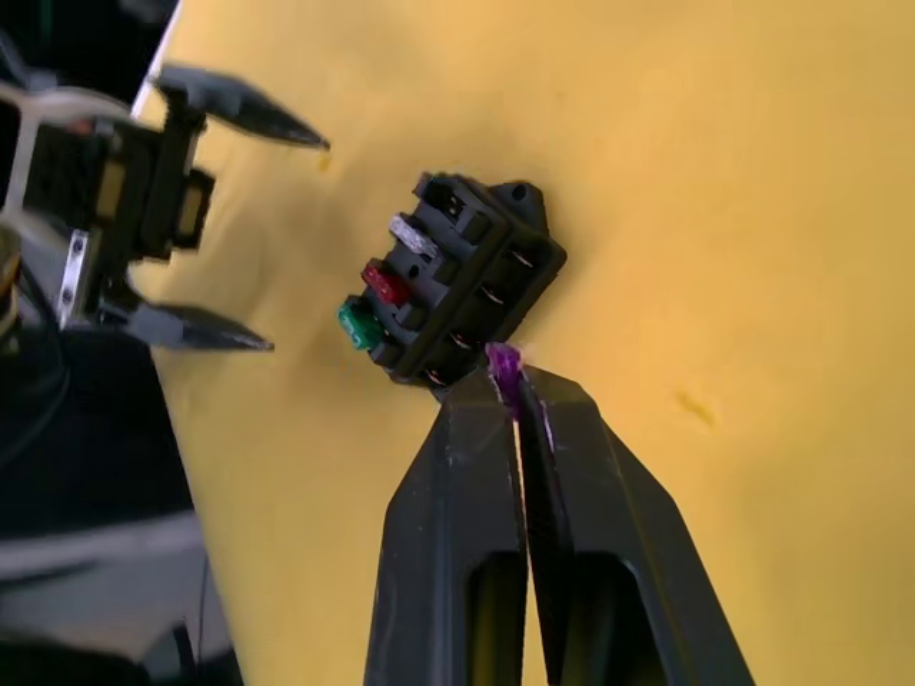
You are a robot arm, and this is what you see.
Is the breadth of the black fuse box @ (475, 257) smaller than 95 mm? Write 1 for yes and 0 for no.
1
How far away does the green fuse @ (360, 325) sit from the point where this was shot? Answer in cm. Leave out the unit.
18.7
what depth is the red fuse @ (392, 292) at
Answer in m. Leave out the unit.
0.179
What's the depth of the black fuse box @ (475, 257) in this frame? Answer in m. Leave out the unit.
0.166
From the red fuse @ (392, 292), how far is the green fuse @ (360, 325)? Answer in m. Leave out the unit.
0.017
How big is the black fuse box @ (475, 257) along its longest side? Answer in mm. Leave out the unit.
77
